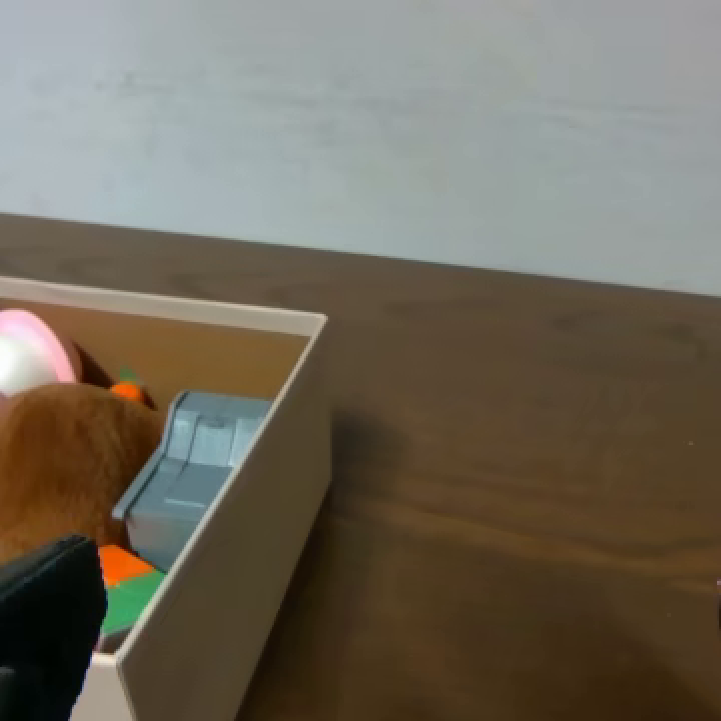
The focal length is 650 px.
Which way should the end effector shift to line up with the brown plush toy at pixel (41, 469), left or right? left
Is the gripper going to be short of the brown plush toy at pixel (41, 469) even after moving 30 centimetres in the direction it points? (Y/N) N
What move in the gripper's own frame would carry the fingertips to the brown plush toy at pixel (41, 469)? 13.6 centimetres to the left; 6.7 centimetres down; 12.9 centimetres forward
